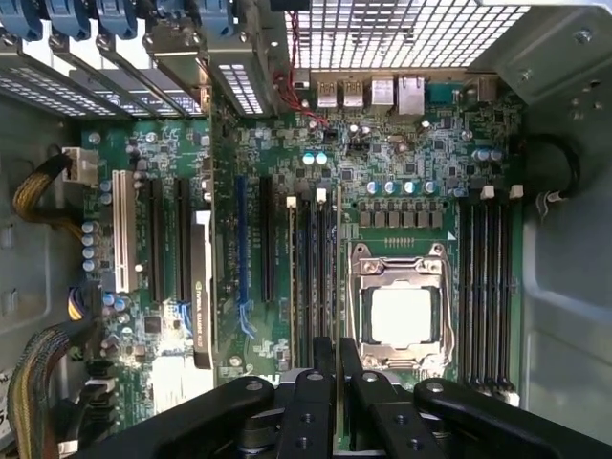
Please compute the straight-line distance between the dark expansion card at (198, 288) and the point at (476, 38). Tell me briefly.
Answer:
Approximately 19.8 centimeters.
depth check: the point at (372, 70) beyond the CPU socket at (402, 316)? Reply YES or NO.
Answer:
NO
For this image, determine the depth of the dark expansion card at (198, 288). Tell me briefly.
Answer:
20.7 centimeters, roughly.
How far back from the lens is the point at (336, 17)? Tell me briefly.
Answer:
16.9 centimeters or so.
Which has the larger distance to the camera, the point at (476, 38) or the point at (341, 159)? Tell me briefly.
Answer:
The point at (341, 159).
What depth would a depth sensor at the camera report for the point at (349, 96)? Tell me briefly.
Answer:
The camera is 25.5 centimeters from the point at (349, 96).
What distance separates the point at (537, 279) from the camera? Tell me briefly.
Answer:
Close to 26.2 centimeters.
